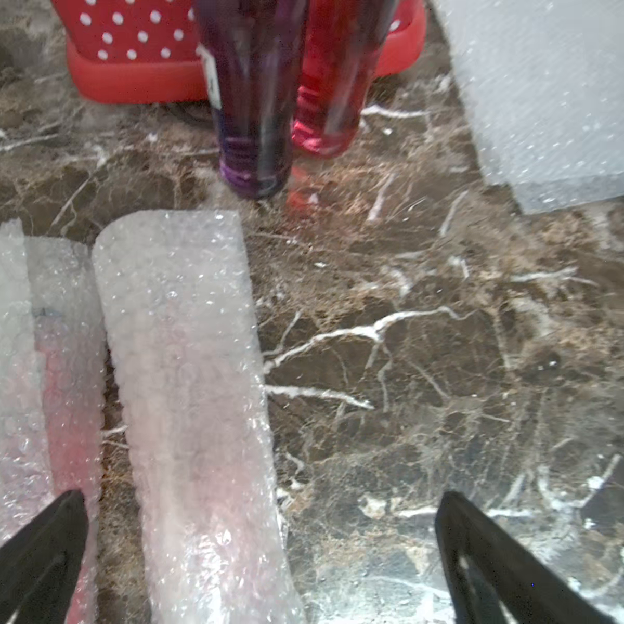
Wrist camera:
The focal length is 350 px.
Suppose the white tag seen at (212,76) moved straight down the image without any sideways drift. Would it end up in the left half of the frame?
yes
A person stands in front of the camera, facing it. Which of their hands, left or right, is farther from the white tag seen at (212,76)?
left
